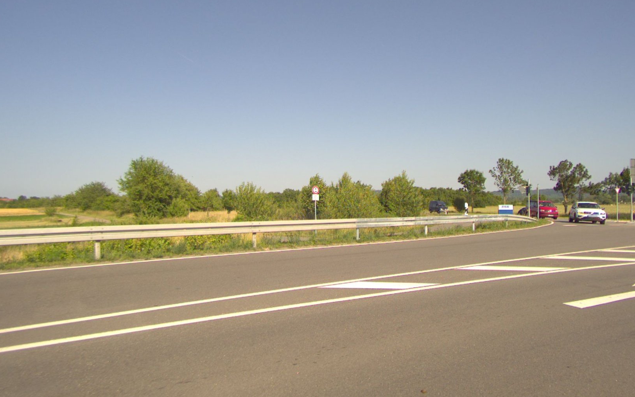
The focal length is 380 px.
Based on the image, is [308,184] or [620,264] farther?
[308,184]

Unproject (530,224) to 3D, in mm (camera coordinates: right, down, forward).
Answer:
(12186, 1409, 22371)

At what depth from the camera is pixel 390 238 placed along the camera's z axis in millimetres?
13536

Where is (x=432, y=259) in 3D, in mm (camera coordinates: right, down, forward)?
(2717, 1379, 9221)

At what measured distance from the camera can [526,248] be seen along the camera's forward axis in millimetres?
11635

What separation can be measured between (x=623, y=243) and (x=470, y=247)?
643 centimetres

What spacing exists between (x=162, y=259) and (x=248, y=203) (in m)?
32.8

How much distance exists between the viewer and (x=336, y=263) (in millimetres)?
8210

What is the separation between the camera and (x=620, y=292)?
6.26 metres

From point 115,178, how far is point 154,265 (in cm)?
5959

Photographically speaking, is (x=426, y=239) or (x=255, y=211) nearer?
(x=426, y=239)

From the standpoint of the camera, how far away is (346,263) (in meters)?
8.26

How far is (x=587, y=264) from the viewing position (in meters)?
8.97

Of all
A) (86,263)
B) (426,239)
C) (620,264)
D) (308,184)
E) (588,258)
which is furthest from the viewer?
(308,184)

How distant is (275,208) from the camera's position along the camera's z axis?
4022 cm

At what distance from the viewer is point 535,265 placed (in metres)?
8.57

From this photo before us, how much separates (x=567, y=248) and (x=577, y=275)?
4.60 meters

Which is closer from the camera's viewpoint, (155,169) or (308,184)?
(308,184)

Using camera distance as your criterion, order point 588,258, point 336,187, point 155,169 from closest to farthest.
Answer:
point 588,258, point 336,187, point 155,169

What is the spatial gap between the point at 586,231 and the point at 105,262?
64.8ft

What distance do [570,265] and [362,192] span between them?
35400 mm

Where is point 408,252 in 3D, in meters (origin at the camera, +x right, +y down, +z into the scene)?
(2.37, 1.35, 10.14)

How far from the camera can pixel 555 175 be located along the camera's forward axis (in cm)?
7318
